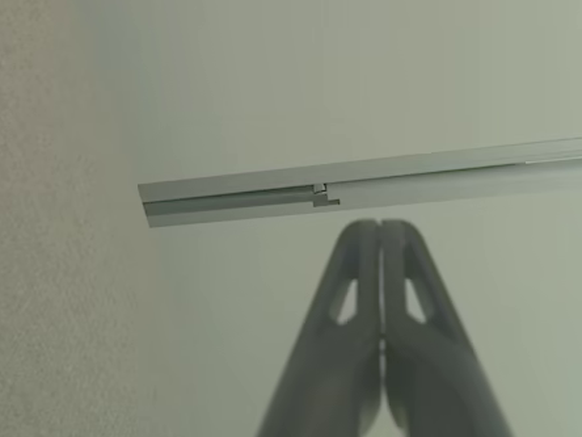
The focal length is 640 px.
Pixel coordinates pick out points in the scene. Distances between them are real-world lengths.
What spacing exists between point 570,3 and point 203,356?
2.228 feet

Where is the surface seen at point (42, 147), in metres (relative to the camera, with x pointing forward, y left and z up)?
(0.312, 0.112, 0.033)

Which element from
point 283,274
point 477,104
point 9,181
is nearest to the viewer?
point 9,181

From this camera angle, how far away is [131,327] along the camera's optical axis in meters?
0.391

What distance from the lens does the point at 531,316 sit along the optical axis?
3.011ft

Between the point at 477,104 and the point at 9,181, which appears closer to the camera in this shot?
the point at 9,181

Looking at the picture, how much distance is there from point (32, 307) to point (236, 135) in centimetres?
51.2

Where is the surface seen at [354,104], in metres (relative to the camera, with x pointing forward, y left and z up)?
(0.751, -0.076, 0.135)

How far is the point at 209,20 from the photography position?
2.313ft

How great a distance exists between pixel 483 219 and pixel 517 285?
0.418 feet

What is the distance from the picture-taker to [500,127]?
0.759m

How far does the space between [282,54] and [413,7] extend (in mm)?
155

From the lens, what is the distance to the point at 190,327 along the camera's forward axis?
92.9cm

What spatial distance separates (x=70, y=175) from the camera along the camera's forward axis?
1.104 ft

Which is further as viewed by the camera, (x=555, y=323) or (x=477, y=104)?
(x=555, y=323)

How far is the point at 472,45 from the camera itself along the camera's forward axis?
2.316 ft

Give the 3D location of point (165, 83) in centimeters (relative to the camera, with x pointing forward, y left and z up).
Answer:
(74.6, 13.7, 15.3)

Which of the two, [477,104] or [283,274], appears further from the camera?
[283,274]

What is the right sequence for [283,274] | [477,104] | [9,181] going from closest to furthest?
[9,181] → [477,104] → [283,274]

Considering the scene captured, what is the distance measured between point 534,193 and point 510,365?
302 millimetres

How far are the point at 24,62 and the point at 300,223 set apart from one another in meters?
0.563

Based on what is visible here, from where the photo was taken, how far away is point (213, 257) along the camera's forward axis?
0.880 metres

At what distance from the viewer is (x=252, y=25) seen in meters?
0.706
